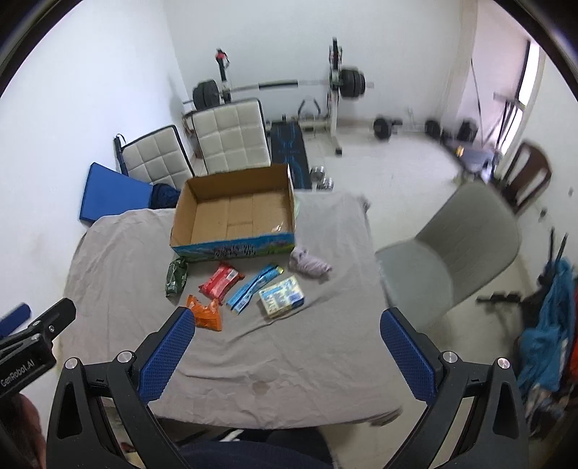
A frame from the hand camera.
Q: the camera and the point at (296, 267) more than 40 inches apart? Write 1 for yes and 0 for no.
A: 0
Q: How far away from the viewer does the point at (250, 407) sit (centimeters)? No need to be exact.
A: 41 centimeters
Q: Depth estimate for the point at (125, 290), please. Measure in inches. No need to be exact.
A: 23 inches
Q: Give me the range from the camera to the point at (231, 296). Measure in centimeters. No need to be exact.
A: 56 centimeters
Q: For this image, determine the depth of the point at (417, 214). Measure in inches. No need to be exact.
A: 61 inches
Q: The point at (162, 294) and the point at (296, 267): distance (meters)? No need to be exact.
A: 0.40 meters
